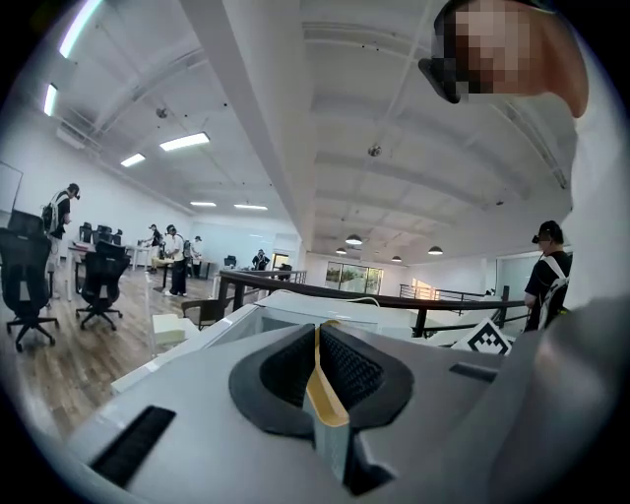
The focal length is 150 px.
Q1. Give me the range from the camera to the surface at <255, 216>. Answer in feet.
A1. 19.4 feet

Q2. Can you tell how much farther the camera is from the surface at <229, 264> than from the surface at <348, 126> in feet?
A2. 10.0 feet

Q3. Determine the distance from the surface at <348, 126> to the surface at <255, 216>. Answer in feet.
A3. 16.2 feet

